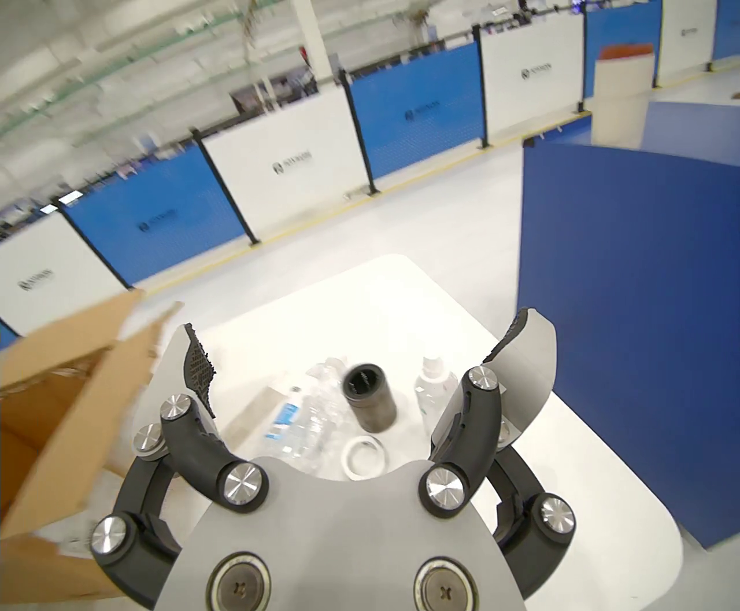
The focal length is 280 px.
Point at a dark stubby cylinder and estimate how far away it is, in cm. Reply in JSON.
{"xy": [371, 400], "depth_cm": 28.3}
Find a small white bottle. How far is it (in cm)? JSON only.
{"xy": [433, 388], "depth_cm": 24.0}
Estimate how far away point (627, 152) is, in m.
0.37
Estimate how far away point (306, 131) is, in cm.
266.8
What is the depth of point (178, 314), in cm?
232.0
